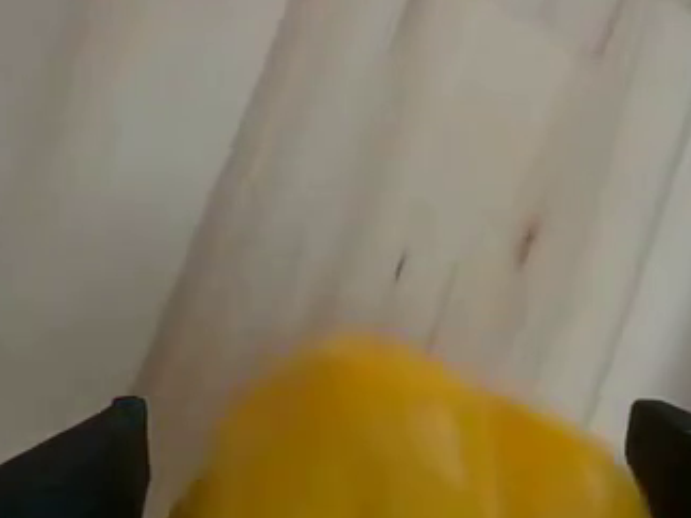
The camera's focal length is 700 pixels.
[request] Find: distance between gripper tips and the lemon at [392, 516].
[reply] 1.5 cm
